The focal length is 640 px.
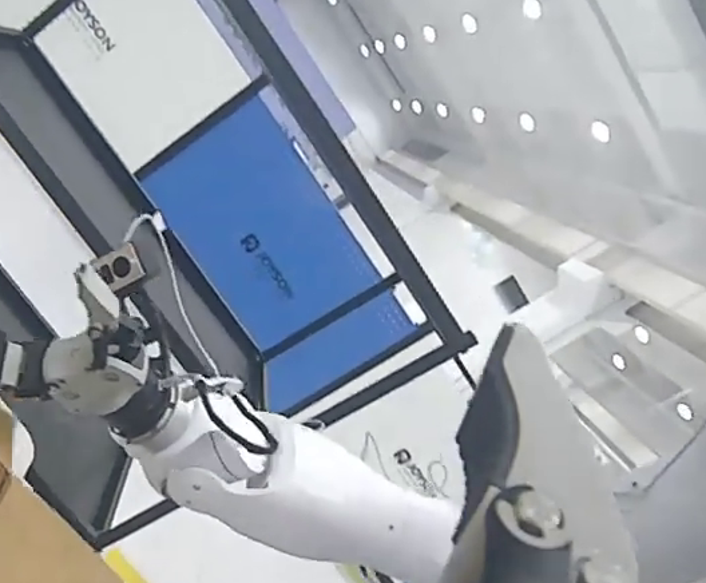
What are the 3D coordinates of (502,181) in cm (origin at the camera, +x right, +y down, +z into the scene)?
(145.6, -110.4, 697.3)

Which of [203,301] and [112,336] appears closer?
[112,336]

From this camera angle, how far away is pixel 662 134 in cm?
604.1

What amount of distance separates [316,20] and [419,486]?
13.682 ft

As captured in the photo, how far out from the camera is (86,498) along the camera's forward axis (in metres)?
1.076

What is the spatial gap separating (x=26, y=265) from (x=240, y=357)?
60.40 inches

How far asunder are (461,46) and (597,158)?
5.409 feet

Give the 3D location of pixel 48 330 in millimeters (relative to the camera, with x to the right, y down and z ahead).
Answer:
(-630, 83, 1249)

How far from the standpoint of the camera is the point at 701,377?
5.901 metres

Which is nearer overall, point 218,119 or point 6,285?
point 6,285

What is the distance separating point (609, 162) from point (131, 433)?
22.278 ft

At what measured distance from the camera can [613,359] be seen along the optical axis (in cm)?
643.1

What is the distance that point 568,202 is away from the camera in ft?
22.971

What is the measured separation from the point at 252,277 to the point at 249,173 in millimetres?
502

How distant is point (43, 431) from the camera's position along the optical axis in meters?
1.065

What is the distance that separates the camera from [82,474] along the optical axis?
1109mm

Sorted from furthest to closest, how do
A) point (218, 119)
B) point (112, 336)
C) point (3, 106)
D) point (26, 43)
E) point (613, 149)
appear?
1. point (613, 149)
2. point (218, 119)
3. point (26, 43)
4. point (3, 106)
5. point (112, 336)

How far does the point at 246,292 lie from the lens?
312.7cm

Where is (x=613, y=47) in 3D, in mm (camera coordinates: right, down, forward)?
(2057, -1965, 5761)

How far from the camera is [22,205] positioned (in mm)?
2515

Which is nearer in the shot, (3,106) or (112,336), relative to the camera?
(112,336)

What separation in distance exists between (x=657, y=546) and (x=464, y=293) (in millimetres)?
5423

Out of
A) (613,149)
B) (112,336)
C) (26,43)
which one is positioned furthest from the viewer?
(613,149)
